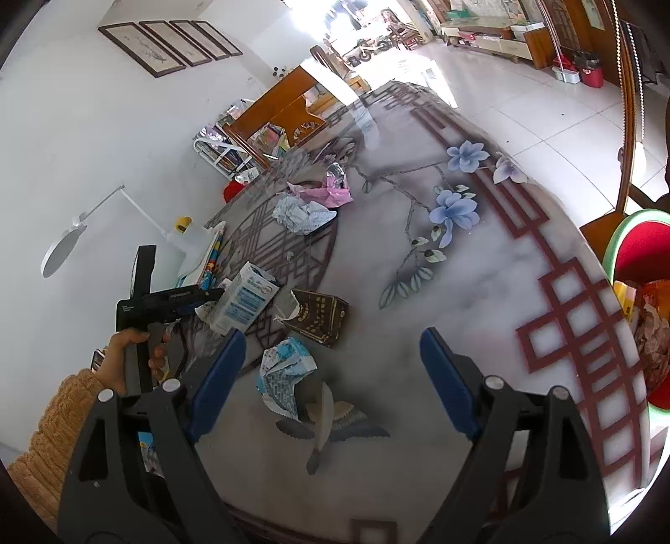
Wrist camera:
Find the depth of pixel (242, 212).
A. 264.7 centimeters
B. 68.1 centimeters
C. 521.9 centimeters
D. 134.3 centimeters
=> B. 68.1 centimeters
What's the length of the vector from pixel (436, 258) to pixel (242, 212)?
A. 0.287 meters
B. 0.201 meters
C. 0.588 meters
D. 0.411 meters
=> C. 0.588 meters
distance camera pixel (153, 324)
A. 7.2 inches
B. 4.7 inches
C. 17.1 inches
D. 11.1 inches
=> D. 11.1 inches
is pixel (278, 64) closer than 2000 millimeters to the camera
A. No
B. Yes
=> A. No
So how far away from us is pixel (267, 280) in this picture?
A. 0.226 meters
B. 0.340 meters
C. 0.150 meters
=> B. 0.340 meters
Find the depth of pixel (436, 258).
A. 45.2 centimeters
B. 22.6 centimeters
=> B. 22.6 centimeters
